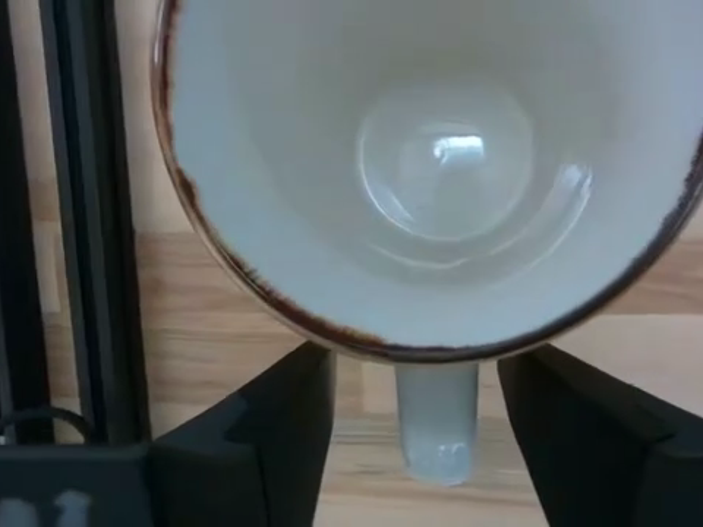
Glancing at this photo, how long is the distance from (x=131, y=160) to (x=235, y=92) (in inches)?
5.41

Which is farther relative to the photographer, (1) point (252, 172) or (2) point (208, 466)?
(1) point (252, 172)

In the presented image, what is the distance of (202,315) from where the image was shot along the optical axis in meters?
0.211

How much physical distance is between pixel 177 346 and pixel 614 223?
0.188 meters

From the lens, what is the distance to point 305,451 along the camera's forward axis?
0.257 feet

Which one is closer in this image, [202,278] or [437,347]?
[437,347]

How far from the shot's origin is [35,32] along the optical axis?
0.699ft

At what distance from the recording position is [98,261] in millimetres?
202

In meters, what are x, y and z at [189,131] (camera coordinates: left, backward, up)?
(0.028, -0.083, 0.023)

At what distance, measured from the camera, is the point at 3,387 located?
8.40 inches

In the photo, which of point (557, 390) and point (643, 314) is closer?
point (557, 390)

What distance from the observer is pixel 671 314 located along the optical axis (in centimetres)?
17.6

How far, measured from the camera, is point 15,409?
0.707 feet

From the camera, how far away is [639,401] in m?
0.066

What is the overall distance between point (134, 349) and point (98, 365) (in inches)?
0.62

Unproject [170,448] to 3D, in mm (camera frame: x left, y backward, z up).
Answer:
(15, -40, -15)
